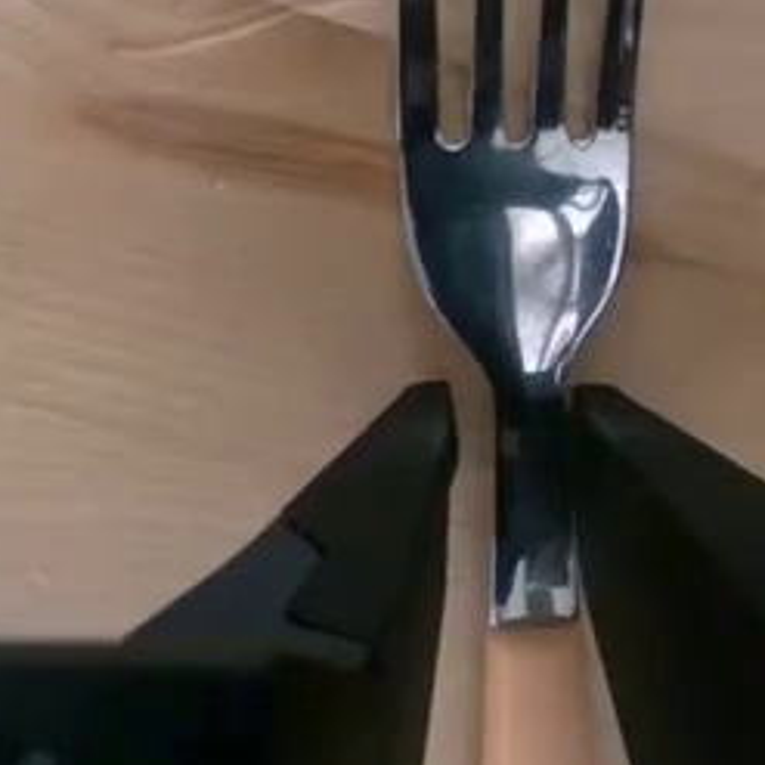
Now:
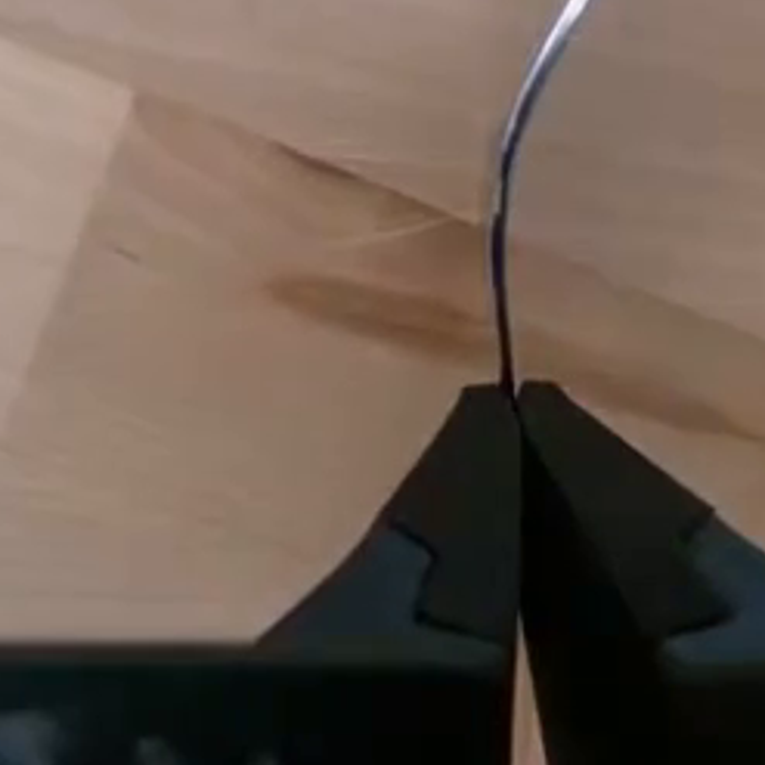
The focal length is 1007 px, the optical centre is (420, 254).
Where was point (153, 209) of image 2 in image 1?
out of view
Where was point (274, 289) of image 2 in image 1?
[83, 116]
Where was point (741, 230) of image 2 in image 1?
[663, 9]
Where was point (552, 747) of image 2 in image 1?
on the gripper
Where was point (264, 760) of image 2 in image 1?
on the gripper
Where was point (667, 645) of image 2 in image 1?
on the gripper
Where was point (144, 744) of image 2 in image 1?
on the gripper
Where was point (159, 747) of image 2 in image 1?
on the gripper
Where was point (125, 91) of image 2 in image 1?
out of view
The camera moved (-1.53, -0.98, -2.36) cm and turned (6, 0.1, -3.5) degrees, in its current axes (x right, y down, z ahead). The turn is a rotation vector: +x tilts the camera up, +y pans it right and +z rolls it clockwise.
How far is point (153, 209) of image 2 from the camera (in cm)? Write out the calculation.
Same point in image 1: out of view, so can't triangulate
Depth by eye ≈ 12.4 cm
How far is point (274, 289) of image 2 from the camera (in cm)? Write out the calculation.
Same point in image 1: (83, 116)
Lens distortion: small
Corrected for the turn = (83, 116) rotated by (-6, -0.1, 3.5) degrees = (90, 202)
Disparity in x = 90 - 274 = -184 px
Pixels from centre = 90 - 420 = -330 px
Depth = (focal length * move right - pixels from centre * move ahead) / disparity = (1007 * (-1.53) - (-330) * (-2.36)) / (-184) = (-1540.71 - 778.8) / (-184) = -2319.51 / (-184) = 12.6 cm
